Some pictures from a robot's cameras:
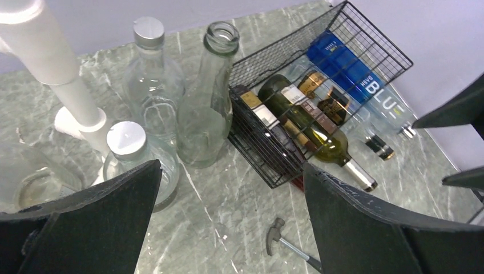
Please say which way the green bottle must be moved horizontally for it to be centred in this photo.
left

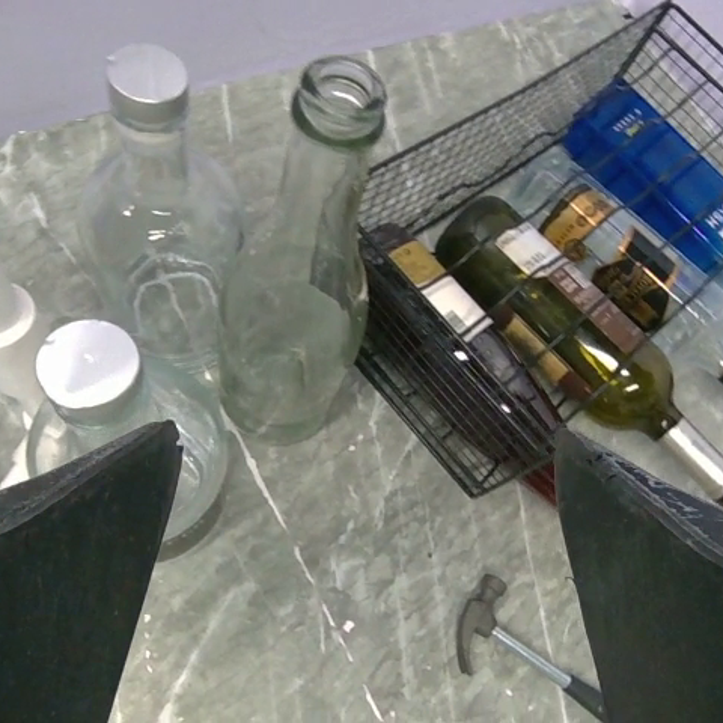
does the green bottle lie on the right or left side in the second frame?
right

